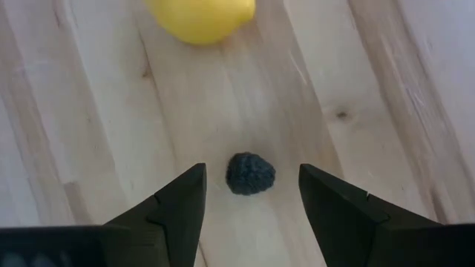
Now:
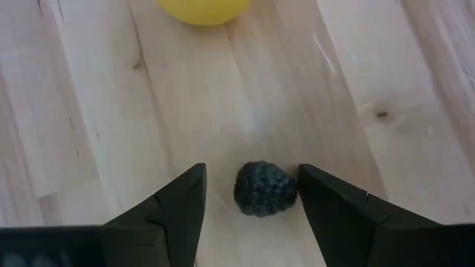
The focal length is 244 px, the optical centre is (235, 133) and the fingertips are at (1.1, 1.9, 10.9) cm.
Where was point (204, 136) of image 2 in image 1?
[202, 134]
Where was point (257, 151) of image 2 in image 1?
[243, 144]
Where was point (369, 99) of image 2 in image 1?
[331, 103]
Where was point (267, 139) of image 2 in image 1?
[251, 134]
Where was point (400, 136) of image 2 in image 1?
[356, 132]
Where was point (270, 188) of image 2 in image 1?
[253, 173]
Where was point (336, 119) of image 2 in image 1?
[306, 118]
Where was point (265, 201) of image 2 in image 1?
[250, 183]
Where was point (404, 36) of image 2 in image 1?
[357, 53]
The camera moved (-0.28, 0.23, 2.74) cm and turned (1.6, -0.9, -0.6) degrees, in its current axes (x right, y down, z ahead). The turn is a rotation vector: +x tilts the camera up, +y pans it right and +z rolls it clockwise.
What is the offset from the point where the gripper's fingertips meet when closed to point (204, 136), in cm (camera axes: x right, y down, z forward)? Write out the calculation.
Same point in image 1: (202, 134)
Lens distortion: small
With the camera's turn undone = (202, 134) rotated by (-1.6, 0.9, 0.6) degrees = (206, 140)
Parallax in y = 140 − 136 = 4 px, too small to triangulate
Estimated depth ≈ 11.5 cm
Right of the camera = (x − centre x) × depth ÷ focal length = (204 − 235) × 11.5 ÷ 244 = -1.5 cm
Down from the camera = (y − centre y) × depth ÷ focal length = (136 − 133) × 11.5 ÷ 244 = 0.1 cm
Offset = (right, down, depth) − fingertips = (-1.5, 0.1, 11.5) − (1.1, 1.9, 10.9) = (-2.6, -1.8, 0.6) cm
Is that point where the fingertips would close? maybe
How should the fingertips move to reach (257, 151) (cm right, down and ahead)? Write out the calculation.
Same point in image 1: (243, 144)
Lens distortion: small
With the camera's turn undone = (243, 144) rotated by (-1.6, 0.9, 0.6) degrees = (247, 151)
Parallax in x = 247 − 257 = -10 px
Pixels from centre = 247 − 235 = 12 px
Depth = (focal length × move right − pixels from centre × move ahead) ÷ parallax = (244 × (-0.28) − 12 × 2.74) ÷ (-10) = (-68.32 − 32.88) ÷ (-10) = -101.2 ÷ (-10) = 10.1 cm
Right of the camera = (x − centre x) × depth ÷ focal length = (257 − 235) × 10.1 ÷ 244 = 0.9 cm
Down from the camera = (y − centre y) × depth ÷ focal length = (151 − 133) × 10.1 ÷ 244 = 0.7 cm
Offset = (right, down, depth) − fingertips = (0.9, 0.7, 10.1) − (1.1, 1.9, 10.9) = (-0.2, -1.2, -0.8) cm
Is that point where the fingertips would close? maybe
